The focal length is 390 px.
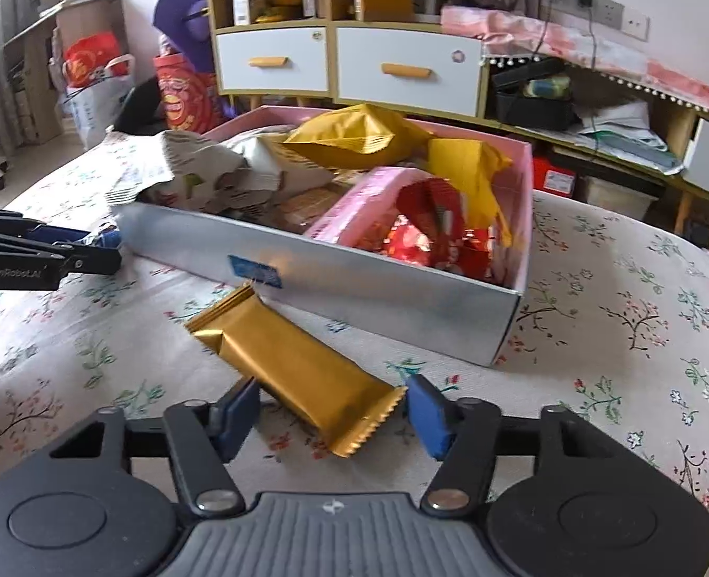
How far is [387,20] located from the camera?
2.624ft

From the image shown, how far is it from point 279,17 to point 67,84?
3.591ft

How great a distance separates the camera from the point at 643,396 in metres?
0.159

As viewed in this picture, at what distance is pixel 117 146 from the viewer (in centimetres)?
42.8

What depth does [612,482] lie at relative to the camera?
2.10 inches

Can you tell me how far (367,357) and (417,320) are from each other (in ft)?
0.095

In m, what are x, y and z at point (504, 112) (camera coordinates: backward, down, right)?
(-0.819, -0.416, 0.362)

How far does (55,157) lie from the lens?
139.6 cm

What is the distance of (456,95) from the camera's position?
846 mm

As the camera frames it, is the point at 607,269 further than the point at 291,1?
No

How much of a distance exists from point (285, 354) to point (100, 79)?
164.1 centimetres

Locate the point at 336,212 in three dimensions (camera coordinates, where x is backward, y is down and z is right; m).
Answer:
(-0.203, -0.040, -0.009)

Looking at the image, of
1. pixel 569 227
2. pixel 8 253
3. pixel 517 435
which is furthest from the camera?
pixel 569 227

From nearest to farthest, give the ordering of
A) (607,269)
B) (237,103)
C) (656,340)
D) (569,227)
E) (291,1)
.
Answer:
(656,340)
(607,269)
(569,227)
(291,1)
(237,103)

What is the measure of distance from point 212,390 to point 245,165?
0.441 ft

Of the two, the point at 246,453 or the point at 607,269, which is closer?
the point at 246,453

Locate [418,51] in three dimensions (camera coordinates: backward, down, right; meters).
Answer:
(-0.806, -0.564, 0.160)

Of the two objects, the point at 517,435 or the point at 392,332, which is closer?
the point at 517,435

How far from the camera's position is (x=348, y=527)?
0.051 meters

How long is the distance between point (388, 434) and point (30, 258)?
0.630 ft

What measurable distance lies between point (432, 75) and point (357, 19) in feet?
0.776

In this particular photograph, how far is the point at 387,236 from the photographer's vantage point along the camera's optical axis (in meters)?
0.199

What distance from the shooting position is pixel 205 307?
20.5 centimetres
